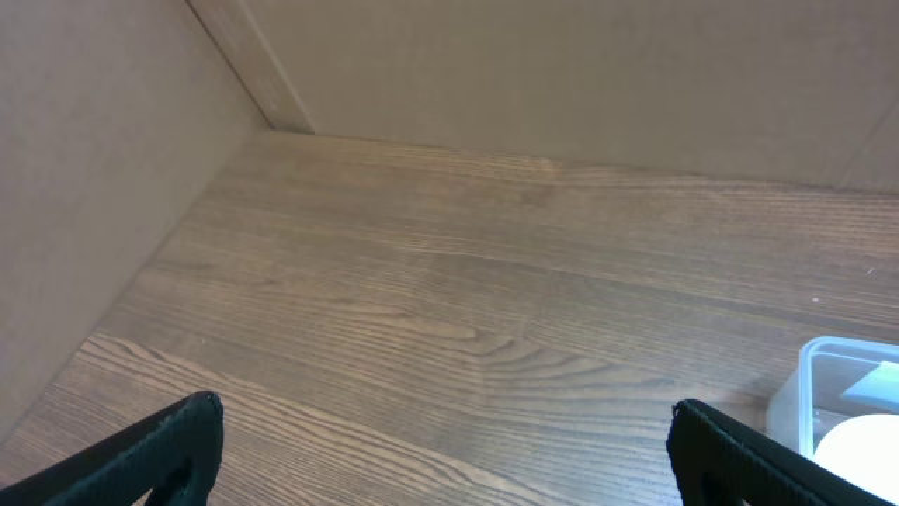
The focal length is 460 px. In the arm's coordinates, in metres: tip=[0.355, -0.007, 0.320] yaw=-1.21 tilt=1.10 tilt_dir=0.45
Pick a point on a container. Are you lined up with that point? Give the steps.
Container: at (840, 387)
Spot straight below the gripper: below the picture
Gap right in the picture ≈ 0.245 m
Gap up in the picture ≈ 0.091 m
Picture right, in the arm's axes = (cos(yaw), sin(yaw)) = (cos(-1.21), sin(-1.21)) = (0.353, -0.936)
Picture up, in the arm's axes = (-sin(yaw), cos(yaw)) = (0.936, 0.353)
Move = gap right × picture right + gap up × picture up = 0.245 × (0.353, -0.936) + 0.091 × (0.936, 0.353) = (0.172, -0.197) m
New position = tip + move = (0.355, -0.007) + (0.172, -0.197) = (0.527, -0.204) m
Length of the move = √(0.172² + (-0.197)²) = 0.262 m
Lined up (within 0.02 m)? 0.262 ≥ 0.02, so no
